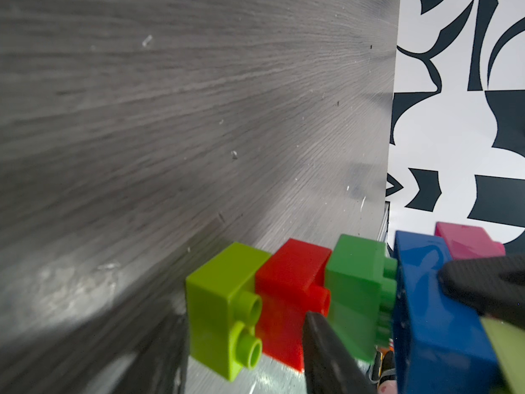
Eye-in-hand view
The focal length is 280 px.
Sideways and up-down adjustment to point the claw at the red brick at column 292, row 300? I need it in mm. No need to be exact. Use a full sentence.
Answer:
The horizontal and vertical correction to target the red brick at column 292, row 300 is 17 mm to the right and 12 mm up.
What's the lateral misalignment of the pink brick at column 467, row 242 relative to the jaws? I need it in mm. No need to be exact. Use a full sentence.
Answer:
The side offset from the fingertips to the pink brick at column 467, row 242 works out to 91 mm to the right.
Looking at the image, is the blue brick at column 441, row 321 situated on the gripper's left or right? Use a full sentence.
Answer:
To grasp the blue brick at column 441, row 321, the jaws have to slide right.
